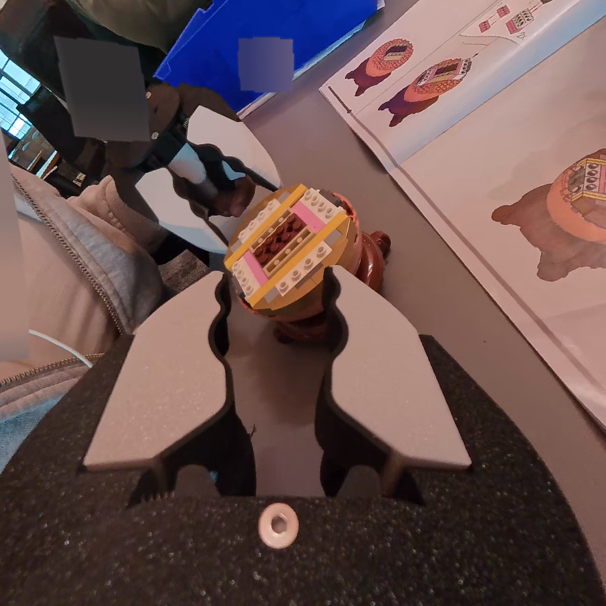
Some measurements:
Let me know the depth of the spot at pixel (286, 195). In inches, please. Digits only. 7.4
Let me check the distance from the spot at pixel (438, 369) to the spot at pixel (541, 126). In inches, please. Digits only. 7.4
Who's closer to the camera, the spot at pixel (438, 369) or the spot at pixel (550, 197)? spot at pixel (438, 369)
